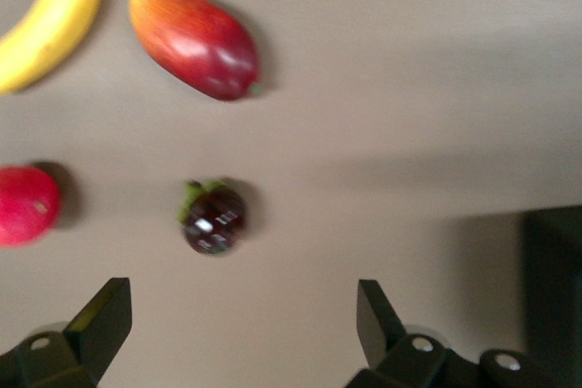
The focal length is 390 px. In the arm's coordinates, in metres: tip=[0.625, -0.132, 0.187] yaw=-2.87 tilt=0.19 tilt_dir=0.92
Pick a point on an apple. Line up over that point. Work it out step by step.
Apple: pixel (10, 206)
Where the gripper would land: (289, 177)
Gap right in the picture ≈ -0.241 m
Gap up in the picture ≈ -0.014 m
Picture right, in the arm's axes = (cos(yaw), sin(yaw)) = (cos(-2.87), sin(-2.87)) = (-0.963, -0.268)
Picture up, in the arm's axes = (-sin(yaw), cos(yaw)) = (0.268, -0.963)
Move = gap right * picture right + gap up * picture up = -0.241 * (-0.963, -0.268) + (-0.014) * (0.268, -0.963) = (0.228, 0.078) m
Target = tip + move = (0.625, -0.132) + (0.228, 0.078) = (0.853, -0.054) m
Distance to move = sqrt(0.228^2 + 0.078^2) = 0.241 m
Lined up before moving (within 0.02 m)? 0.241 >= 0.02, so no
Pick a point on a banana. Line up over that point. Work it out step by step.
Banana: pixel (58, 20)
Where the gripper would land: (289, 177)
Gap right in the picture ≈ -0.185 m
Gap up in the picture ≈ 0.143 m
Picture right, in the arm's axes = (cos(yaw), sin(yaw)) = (cos(-2.87), sin(-2.87)) = (-0.963, -0.268)
Picture up, in the arm's axes = (-sin(yaw), cos(yaw)) = (0.268, -0.963)
Move = gap right * picture right + gap up * picture up = -0.185 * (-0.963, -0.268) + 0.143 * (0.268, -0.963) = (0.216, -0.088) m
Target = tip + move = (0.625, -0.132) + (0.216, -0.088) = (0.841, -0.220) m
Distance to move = sqrt(0.216^2 + (-0.088)^2) = 0.233 m
Lined up before moving (within 0.02 m)? 0.233 >= 0.02, so no
